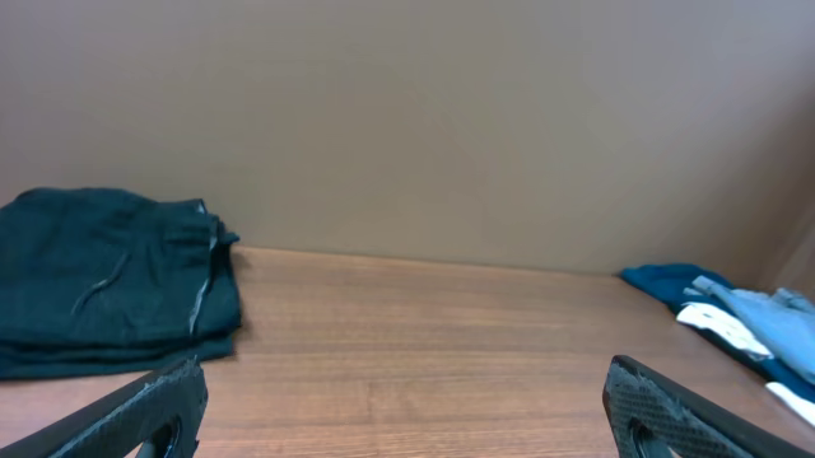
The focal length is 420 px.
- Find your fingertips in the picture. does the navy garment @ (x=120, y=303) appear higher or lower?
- higher
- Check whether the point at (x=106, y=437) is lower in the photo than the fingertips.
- yes
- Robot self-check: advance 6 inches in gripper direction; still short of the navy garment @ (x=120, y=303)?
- yes
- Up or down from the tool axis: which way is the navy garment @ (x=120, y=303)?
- down
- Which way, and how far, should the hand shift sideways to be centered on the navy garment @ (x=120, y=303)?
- 10.9 inches to the left
